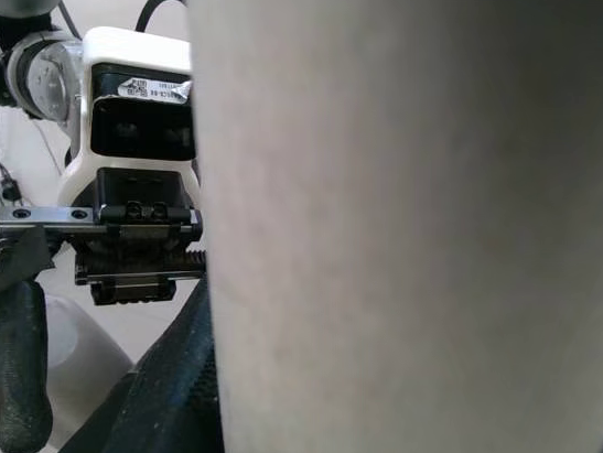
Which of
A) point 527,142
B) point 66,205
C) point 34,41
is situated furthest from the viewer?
point 34,41

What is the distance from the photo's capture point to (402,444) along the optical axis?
6.1 centimetres

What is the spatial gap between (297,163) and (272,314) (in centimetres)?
2.0

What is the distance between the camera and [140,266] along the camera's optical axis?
183 millimetres

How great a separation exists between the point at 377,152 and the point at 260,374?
0.035m

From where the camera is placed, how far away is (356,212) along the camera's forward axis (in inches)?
1.97

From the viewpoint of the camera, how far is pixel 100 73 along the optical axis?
0.166 meters

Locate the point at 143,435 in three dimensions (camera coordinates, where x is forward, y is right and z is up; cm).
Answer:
(6.2, -2.2, -2.9)

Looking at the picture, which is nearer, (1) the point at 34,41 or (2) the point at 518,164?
(2) the point at 518,164

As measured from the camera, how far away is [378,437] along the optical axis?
0.061m

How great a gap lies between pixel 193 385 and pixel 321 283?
0.029 meters

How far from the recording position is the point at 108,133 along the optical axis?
0.172 meters

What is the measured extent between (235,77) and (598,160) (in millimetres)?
40

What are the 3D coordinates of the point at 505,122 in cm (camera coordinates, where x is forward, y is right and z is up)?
(4.5, 2.1, 1.1)

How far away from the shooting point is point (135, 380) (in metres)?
0.069

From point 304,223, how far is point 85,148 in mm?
154

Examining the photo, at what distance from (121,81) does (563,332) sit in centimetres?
16.3

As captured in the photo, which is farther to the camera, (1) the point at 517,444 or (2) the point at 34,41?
(2) the point at 34,41

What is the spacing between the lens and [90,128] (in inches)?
6.68

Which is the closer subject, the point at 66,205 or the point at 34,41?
the point at 66,205

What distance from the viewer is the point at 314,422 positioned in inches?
2.42

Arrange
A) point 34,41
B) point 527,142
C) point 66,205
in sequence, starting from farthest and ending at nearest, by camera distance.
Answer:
point 34,41, point 66,205, point 527,142

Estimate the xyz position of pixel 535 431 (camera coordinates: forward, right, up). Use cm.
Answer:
(6.0, 3.2, -2.8)
